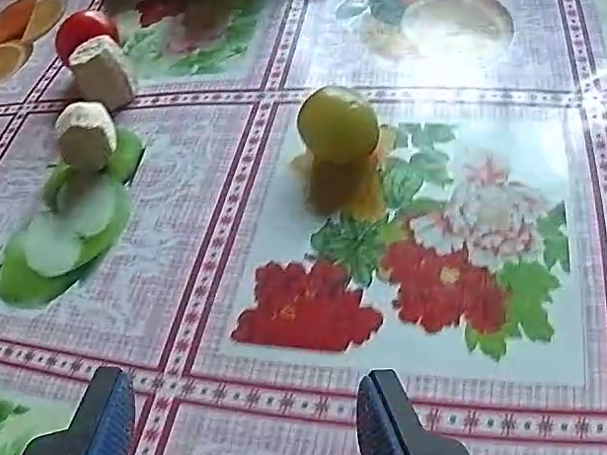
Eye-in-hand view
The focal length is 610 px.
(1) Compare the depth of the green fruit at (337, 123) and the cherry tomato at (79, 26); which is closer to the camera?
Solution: The green fruit.
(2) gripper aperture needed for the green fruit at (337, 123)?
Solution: 3 cm.
